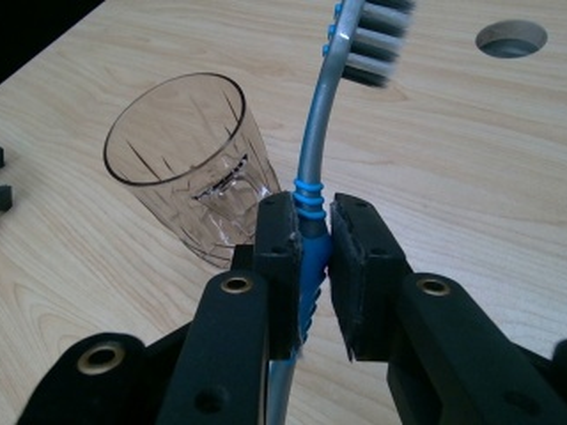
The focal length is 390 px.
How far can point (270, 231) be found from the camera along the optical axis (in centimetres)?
8.6

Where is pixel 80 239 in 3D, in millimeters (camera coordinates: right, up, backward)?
(-163, -22, -308)

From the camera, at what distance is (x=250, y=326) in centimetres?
6.2

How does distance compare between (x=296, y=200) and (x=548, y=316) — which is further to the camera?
(x=548, y=316)

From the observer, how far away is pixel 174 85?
21.4 cm

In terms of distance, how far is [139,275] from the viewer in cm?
27.2

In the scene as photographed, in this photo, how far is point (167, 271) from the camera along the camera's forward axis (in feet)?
0.878

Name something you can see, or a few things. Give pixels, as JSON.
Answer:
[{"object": "blue toothbrush", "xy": [316, 165]}, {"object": "clear glass mug", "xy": [188, 169]}]

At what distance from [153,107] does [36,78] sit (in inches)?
15.10

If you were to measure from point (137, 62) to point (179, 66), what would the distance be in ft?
0.219

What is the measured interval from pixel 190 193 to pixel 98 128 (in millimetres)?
270

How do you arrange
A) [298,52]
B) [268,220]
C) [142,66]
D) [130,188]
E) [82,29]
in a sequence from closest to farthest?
[268,220], [130,188], [298,52], [142,66], [82,29]

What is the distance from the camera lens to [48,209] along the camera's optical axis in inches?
13.37

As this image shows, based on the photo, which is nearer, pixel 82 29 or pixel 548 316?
pixel 548 316

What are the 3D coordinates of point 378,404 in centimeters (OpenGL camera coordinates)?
(4.7, -9.5, -18.9)

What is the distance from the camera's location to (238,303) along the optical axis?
67 mm

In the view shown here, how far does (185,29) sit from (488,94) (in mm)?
347

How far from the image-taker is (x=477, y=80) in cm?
29.1
